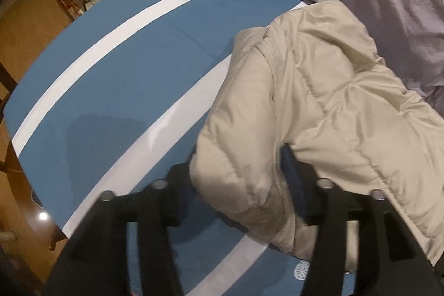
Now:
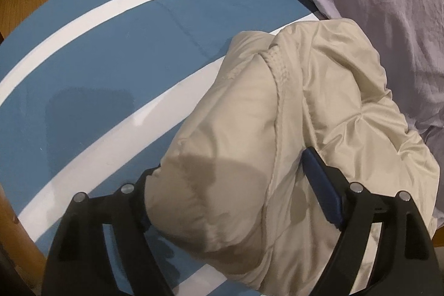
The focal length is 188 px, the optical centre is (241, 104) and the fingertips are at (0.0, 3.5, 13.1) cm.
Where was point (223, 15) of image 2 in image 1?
[222, 19]
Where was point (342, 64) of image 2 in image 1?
[329, 41]
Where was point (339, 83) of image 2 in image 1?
[329, 59]
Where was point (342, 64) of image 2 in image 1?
[329, 42]
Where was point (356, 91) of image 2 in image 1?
[346, 63]
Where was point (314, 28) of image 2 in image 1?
[299, 15]
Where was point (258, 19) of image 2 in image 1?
[253, 17]
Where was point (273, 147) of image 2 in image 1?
[274, 117]
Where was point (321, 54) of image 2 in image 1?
[309, 36]
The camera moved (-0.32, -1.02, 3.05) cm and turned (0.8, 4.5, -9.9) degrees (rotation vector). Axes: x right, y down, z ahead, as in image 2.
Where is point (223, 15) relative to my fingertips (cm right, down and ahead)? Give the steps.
Match in image 1: (222, 19)
Lens distortion: small
Without the rotation = (222, 19) rotated by (-0.8, -4.5, 9.9) degrees = (222, 18)
Disparity in y = 18 - 15 = 3 px, too small to triangulate
Depth: about 20.0 cm
Right of the camera: about -2.1 cm
Down from the camera: about -10.3 cm
From the fingertips = (right, down, depth) - fingertips = (-2.1, -10.3, 20.0) - (0.0, 3.5, 13.1) = (-2.1, -13.8, 6.9) cm
Is that point where the fingertips would close? no
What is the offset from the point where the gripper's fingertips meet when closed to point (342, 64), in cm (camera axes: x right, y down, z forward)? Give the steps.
Match in image 1: (329, 41)
Lens distortion: noticeable, but triangulation still works here
Without the rotation = (329, 41) rotated by (-0.8, -4.5, 9.9) degrees = (320, 60)
Disparity in x = 320 - 342 = -22 px
Pixels from centre = 320 - 241 = 79 px
Depth = (focal length * move right - pixels from centre * move ahead) / disparity = (188 * (-0.32) - 79 * 3.05) / (-22) = (-60.16 - 240.95) / (-22) = -301.11 / (-22) = 13.7 cm
Right of the camera: about 8.3 cm
Down from the camera: about -3.3 cm
From the fingertips = (right, down, depth) - fingertips = (8.3, -3.3, 13.7) - (0.0, 3.5, 13.1) = (8.3, -6.8, 0.6) cm
Is that point where the fingertips would close? no
